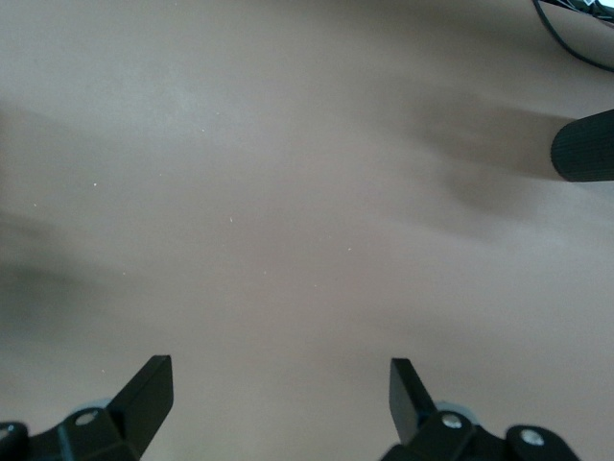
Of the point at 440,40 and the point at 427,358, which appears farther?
the point at 427,358

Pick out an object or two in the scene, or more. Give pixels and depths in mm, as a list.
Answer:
- black cylinder (586, 145): 486 mm

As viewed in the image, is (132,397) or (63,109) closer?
(132,397)

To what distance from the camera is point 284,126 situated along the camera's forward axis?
22.41 inches

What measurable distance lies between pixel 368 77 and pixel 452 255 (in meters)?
0.31

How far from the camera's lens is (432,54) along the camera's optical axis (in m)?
0.56

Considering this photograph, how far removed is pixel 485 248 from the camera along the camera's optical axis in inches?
23.16

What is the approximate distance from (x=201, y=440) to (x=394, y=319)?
1.269 ft

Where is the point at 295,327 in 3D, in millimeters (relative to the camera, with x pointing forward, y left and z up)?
(604, 22, -156)

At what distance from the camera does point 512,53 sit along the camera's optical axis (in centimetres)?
55.6

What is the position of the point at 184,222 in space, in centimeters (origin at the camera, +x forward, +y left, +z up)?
(58.6, 19.7, 1.5)

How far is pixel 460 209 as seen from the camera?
22.92 inches

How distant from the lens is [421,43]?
555 mm

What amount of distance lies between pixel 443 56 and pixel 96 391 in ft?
2.55

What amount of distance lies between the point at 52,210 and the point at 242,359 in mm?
386

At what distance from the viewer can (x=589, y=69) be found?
558 millimetres

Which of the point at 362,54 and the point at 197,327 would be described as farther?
the point at 197,327

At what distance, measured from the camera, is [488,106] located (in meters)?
0.56
